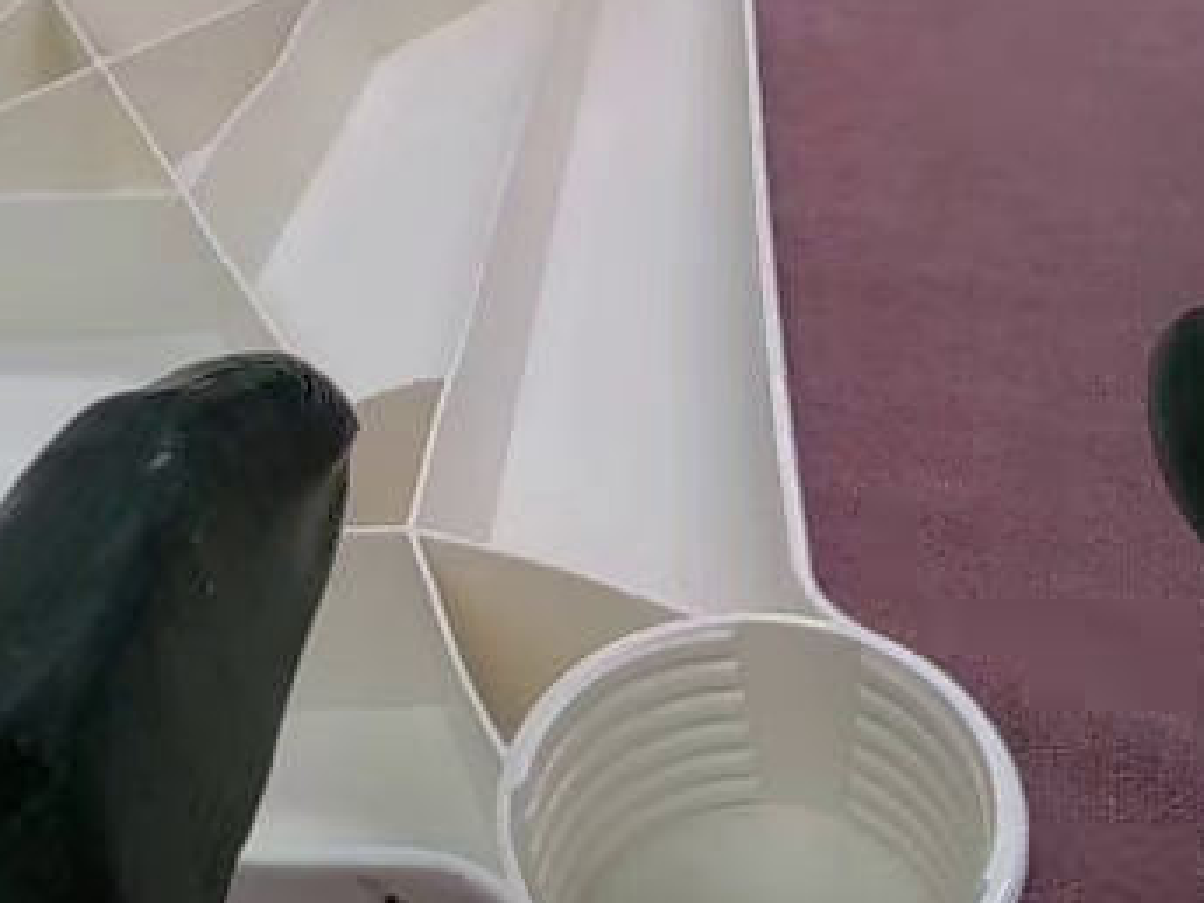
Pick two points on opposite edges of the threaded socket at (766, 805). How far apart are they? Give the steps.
Real size ≈ 5.1 cm
Opposite edges: (505, 810), (1023, 801)
Apparent size = √((1023 − 505)² + (810 − 801)²) = 518 px
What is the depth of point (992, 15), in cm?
46.1
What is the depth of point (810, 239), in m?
0.33
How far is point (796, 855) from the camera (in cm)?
16.3
